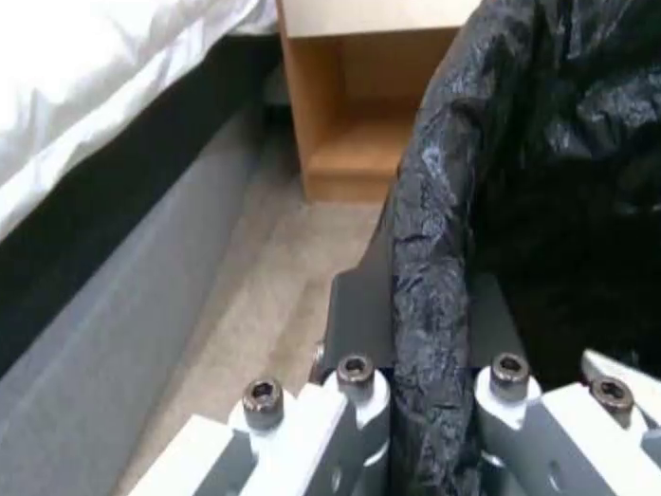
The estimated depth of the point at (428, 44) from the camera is 1.092 m.
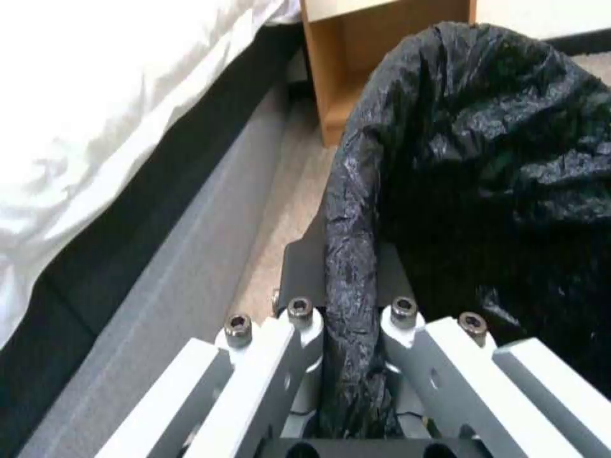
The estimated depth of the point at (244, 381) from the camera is 0.073 m.
